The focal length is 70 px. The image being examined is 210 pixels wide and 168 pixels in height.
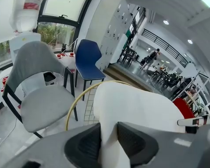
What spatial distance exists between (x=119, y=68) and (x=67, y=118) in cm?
233.8

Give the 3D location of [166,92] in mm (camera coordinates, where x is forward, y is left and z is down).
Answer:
(2607, -3128, 361)

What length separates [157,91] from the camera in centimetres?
207.0

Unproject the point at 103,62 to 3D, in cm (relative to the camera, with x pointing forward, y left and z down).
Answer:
(175.6, 4.8, -57.3)

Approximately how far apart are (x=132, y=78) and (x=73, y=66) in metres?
1.81

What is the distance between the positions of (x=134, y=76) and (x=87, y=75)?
197.0 cm

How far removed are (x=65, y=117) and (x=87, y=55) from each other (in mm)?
945

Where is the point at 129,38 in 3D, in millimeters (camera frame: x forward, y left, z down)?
(2427, -1001, -1948)

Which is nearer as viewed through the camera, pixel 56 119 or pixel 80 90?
pixel 56 119

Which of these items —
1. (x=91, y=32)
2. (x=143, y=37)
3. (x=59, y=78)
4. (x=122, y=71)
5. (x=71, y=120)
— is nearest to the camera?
(x=71, y=120)

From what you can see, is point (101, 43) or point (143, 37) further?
point (143, 37)

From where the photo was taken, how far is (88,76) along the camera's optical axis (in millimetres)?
880

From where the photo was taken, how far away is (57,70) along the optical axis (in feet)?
1.73

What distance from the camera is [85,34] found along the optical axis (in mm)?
1242

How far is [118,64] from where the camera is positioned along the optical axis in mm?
2535

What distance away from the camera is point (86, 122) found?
2.545 ft

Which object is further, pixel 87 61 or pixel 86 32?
pixel 86 32

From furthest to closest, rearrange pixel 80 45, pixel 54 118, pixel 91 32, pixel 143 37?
pixel 143 37
pixel 91 32
pixel 80 45
pixel 54 118

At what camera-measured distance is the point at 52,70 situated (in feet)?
1.70

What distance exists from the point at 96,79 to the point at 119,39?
59.93 inches

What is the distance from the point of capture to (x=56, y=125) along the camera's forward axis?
0.59m

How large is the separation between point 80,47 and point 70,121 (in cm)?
100.6

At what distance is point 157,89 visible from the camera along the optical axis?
86.51 inches
